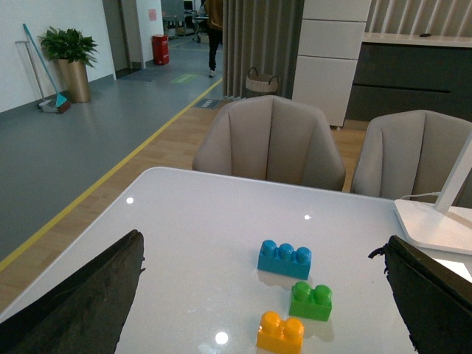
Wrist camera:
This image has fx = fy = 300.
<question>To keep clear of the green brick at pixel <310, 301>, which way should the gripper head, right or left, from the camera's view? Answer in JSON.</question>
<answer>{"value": "left"}</answer>
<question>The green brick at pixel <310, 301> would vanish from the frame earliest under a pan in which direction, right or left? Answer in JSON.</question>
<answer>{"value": "left"}</answer>
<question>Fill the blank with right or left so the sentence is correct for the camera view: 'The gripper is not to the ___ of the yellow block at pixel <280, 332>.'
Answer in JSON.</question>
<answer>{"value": "right"}</answer>
